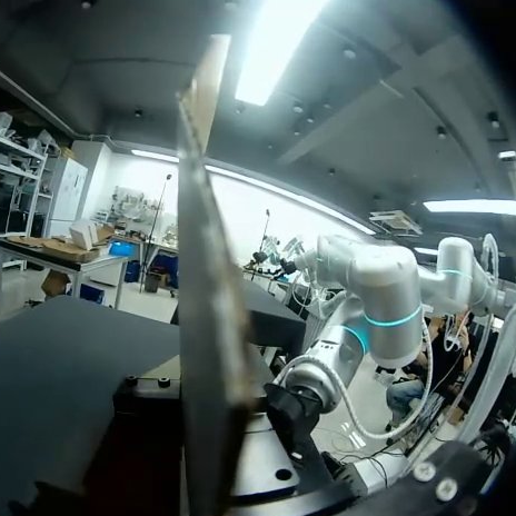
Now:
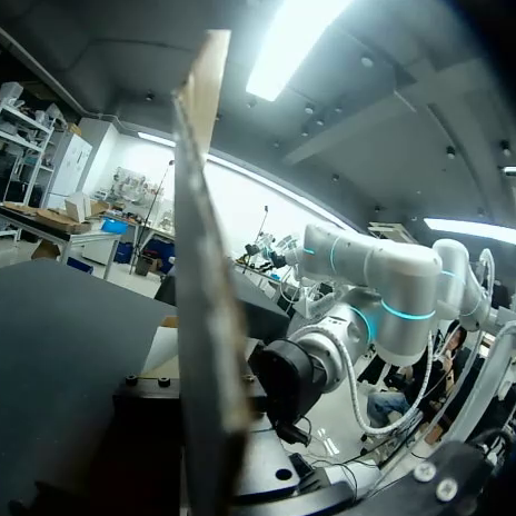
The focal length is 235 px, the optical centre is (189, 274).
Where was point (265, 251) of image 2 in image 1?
[272, 257]
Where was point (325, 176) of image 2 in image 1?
[321, 172]
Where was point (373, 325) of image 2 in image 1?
moved
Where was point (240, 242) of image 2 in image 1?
[246, 249]
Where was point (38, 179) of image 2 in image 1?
[37, 207]
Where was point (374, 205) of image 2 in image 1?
[372, 194]
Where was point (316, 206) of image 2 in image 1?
[316, 203]
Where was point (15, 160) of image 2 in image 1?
[12, 190]
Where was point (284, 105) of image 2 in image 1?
[273, 107]
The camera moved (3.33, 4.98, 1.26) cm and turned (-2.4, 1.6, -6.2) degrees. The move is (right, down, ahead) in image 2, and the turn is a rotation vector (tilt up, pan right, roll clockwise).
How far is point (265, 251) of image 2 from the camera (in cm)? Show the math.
Match in image 1: (272, 257)
Lens distortion: small
With the camera's turn undone = (272, 257) rotated by (2.4, -1.6, 6.2) degrees = (267, 256)
Disparity in y = 256 - 251 = 5 px, too small to triangulate
Estimated depth ≈ 212.4 cm
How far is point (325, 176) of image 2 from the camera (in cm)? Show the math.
Match in image 1: (321, 172)
Lens distortion: too large to triangulate
Estimated depth ≈ 423.7 cm
